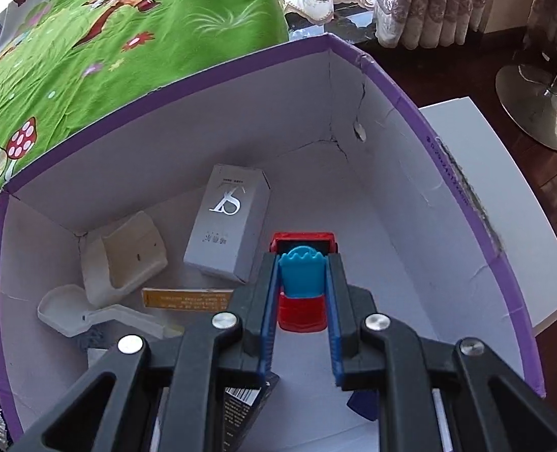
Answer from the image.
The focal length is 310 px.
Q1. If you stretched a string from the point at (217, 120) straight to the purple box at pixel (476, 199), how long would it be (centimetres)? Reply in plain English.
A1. ~17.7 cm

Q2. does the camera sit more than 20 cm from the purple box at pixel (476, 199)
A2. Nope

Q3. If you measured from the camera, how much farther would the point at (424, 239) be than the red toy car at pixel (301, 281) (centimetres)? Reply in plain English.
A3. Looks like 6.1 cm.

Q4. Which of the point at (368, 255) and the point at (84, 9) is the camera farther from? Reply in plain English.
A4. The point at (84, 9) is further away.

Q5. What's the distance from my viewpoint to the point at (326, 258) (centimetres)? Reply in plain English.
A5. It's 12.0 cm away.

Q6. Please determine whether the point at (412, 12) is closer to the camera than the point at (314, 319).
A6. Nope

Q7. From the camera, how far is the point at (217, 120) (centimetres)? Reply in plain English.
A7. 21.5 cm from the camera.

